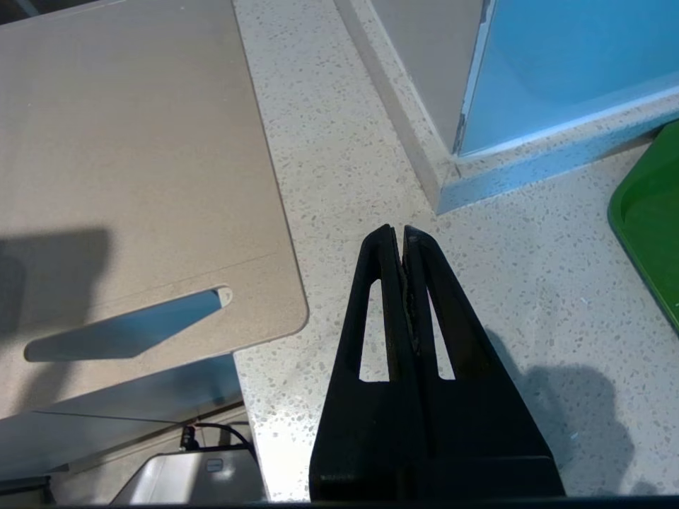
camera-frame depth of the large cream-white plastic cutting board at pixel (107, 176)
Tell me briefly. The depth is 15 inches.
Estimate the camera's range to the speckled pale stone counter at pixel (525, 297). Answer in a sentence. The camera is 12 inches from the speckled pale stone counter at pixel (525, 297).
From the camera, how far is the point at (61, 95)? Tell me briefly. Around 17 inches.
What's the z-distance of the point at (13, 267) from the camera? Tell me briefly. Roughly 14 inches from the viewpoint.
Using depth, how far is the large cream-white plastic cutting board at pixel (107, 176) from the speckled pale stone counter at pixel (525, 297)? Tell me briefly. Straight line: 13 inches.
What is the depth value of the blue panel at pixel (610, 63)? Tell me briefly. The blue panel at pixel (610, 63) sits about 10 inches away.
